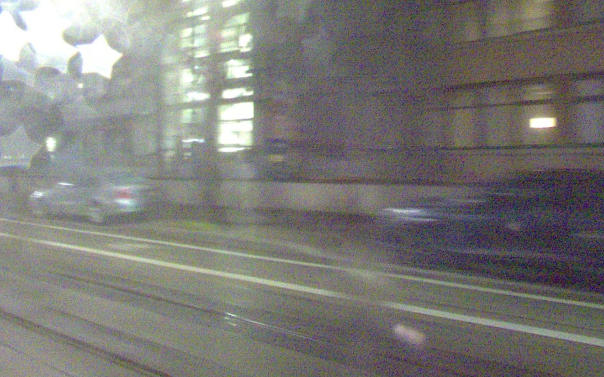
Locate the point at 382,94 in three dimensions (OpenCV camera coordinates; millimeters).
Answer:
(2820, -3227, 19326)

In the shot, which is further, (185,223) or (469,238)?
(185,223)

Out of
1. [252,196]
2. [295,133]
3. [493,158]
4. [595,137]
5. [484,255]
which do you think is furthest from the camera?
[295,133]

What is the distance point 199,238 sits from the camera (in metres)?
11.8

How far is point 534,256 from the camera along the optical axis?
7.70 metres

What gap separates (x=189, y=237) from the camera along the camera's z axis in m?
12.0

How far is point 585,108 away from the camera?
20.3 metres

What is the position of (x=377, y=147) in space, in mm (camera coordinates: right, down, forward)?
(2910, -1551, 21371)

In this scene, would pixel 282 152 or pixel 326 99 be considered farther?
pixel 326 99

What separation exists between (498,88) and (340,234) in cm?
1259

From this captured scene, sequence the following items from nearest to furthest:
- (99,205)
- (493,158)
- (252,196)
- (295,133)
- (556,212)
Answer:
1. (556,212)
2. (99,205)
3. (252,196)
4. (493,158)
5. (295,133)

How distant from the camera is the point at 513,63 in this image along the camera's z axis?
21.2 meters

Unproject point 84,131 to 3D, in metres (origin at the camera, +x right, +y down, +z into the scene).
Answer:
(-16.25, -4.14, 40.00)

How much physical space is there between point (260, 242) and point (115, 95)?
100 feet

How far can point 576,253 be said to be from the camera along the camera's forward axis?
7358 mm

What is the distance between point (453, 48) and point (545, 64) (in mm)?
3747

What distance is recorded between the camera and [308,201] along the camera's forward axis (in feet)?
52.5

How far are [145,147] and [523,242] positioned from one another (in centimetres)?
2273

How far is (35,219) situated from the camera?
1643 cm

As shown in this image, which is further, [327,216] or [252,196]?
[252,196]

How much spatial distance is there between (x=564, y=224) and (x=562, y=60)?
1485cm

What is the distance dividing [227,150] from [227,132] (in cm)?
79

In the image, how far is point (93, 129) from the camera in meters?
36.4
